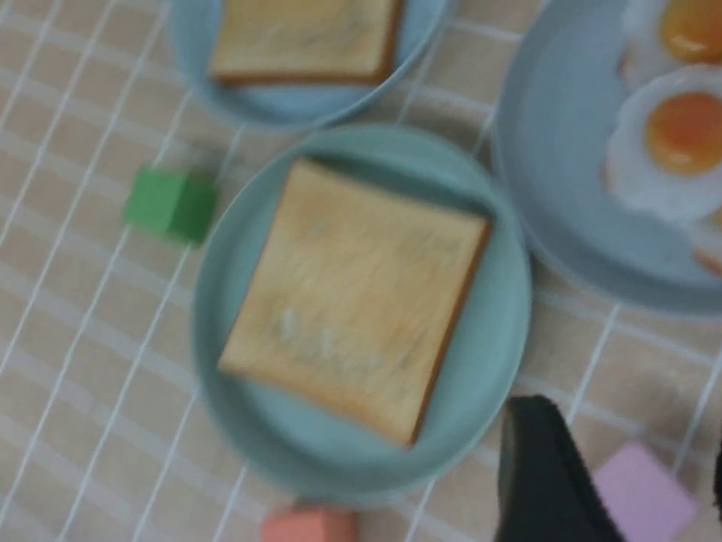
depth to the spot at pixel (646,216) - 0.320 metres.
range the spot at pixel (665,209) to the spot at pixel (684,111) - 0.044 metres.
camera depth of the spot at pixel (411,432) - 0.325 metres.
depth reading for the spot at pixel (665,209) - 0.311 metres.
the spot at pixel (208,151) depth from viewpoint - 0.422 metres.
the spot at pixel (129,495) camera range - 0.394 metres.
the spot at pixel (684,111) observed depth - 0.307 metres.
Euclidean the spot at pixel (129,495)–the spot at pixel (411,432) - 0.180 metres.
